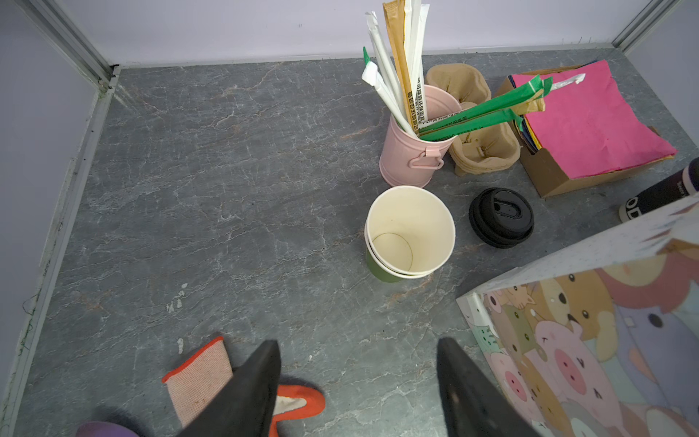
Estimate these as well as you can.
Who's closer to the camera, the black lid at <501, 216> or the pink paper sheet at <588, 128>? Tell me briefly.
The black lid, it seems.
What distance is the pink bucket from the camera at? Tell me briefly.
Roughly 333 mm.
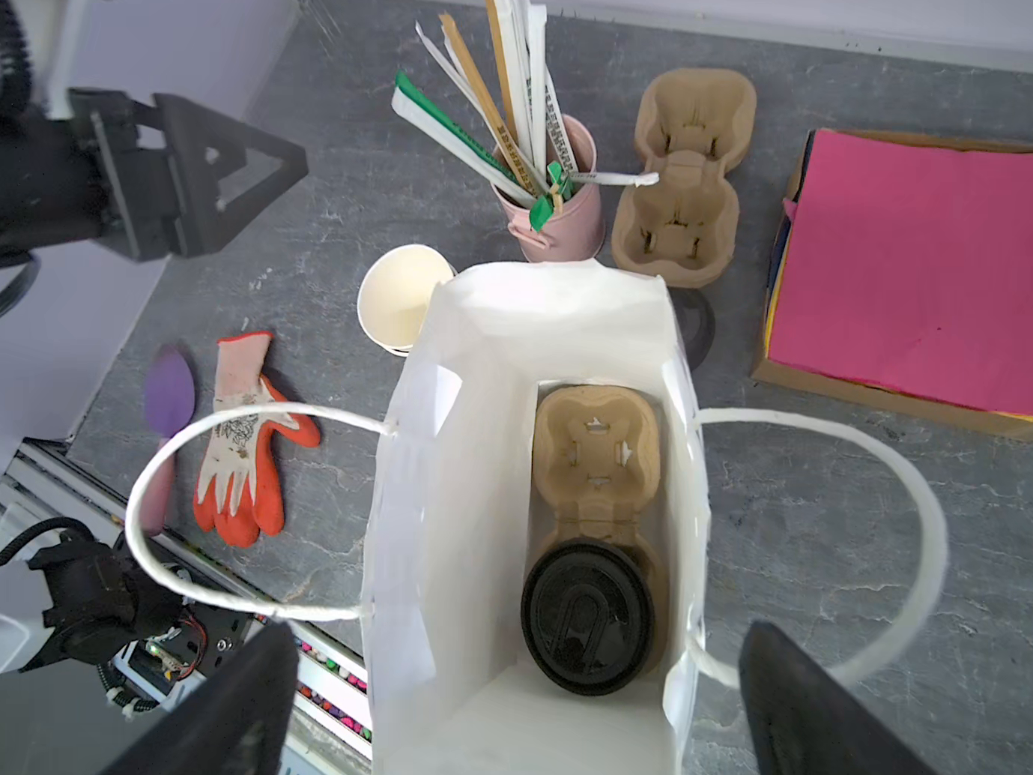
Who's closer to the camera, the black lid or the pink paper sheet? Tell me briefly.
The black lid, it seems.
